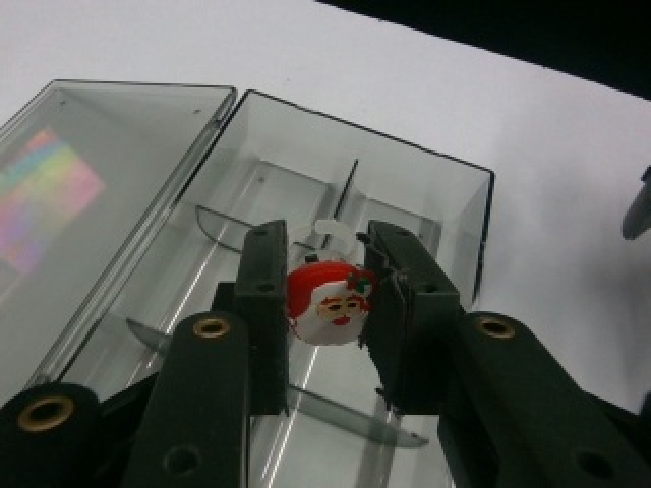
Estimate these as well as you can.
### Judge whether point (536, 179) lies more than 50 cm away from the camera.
no

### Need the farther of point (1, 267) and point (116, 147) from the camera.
Point (116, 147), I'd say.

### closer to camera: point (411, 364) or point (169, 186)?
Point (411, 364) is closest.

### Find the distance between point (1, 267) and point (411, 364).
That's roughly 19.5 cm.

